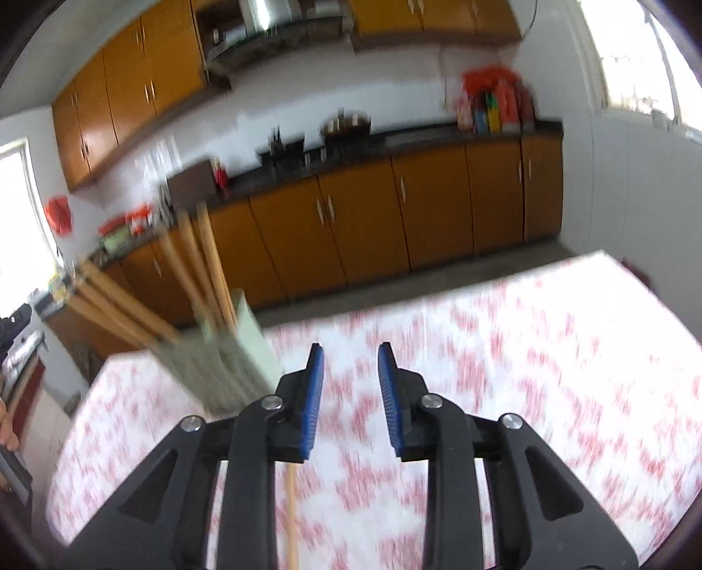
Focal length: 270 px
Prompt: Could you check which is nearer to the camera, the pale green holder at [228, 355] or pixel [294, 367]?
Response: The pale green holder at [228, 355].

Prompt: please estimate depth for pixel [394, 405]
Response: Roughly 8.0cm.

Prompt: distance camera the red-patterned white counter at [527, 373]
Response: Roughly 25.8cm.

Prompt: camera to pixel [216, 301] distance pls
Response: Roughly 19.7cm.

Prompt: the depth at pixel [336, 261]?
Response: Roughly 148.8cm.

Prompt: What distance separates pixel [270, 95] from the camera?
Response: Roughly 142.3cm.

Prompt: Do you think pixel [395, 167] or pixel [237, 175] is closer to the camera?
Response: Pixel [395, 167].

